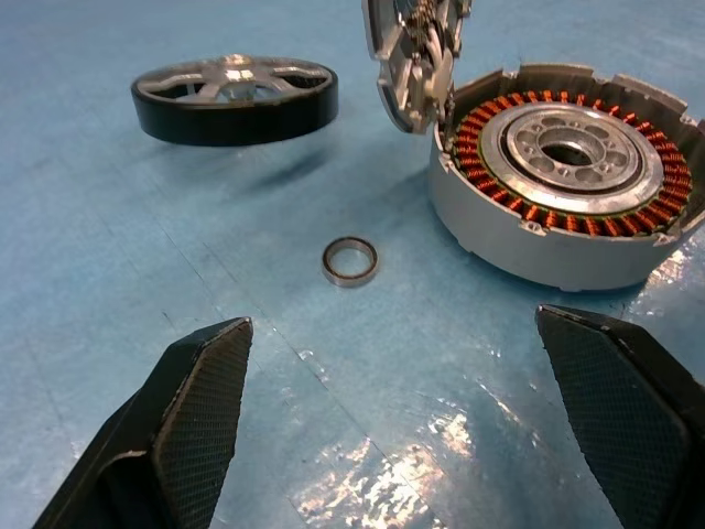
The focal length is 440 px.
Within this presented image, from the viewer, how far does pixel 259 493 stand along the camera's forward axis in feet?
0.359

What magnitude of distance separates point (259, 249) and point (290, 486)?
80 mm

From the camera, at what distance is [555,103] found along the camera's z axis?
6.41 inches

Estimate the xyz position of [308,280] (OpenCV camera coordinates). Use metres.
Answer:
(-0.015, 0.005, 0.148)

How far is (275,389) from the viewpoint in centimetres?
12.5

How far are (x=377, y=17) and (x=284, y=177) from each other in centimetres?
9.6

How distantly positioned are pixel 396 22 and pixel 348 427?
107 millimetres

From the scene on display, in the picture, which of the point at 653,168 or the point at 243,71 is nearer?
the point at 653,168

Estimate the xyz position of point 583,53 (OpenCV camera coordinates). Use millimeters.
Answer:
(150, -140, 277)

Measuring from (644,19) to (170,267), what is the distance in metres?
0.367

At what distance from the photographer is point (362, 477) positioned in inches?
4.40

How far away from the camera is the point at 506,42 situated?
0.279 m

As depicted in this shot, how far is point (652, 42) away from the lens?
289mm

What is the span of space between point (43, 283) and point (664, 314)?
0.211m

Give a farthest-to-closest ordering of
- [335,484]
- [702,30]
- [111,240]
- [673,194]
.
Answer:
[702,30], [111,240], [673,194], [335,484]

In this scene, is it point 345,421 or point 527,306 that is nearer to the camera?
point 345,421

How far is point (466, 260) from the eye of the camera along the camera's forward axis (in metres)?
0.156

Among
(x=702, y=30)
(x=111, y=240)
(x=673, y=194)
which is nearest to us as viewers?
(x=673, y=194)

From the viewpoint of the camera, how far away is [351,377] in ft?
0.418

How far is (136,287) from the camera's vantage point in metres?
0.146

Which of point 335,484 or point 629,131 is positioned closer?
point 335,484

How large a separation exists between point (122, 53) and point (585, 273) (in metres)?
0.298

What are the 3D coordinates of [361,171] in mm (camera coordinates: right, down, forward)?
(4, -41, 186)
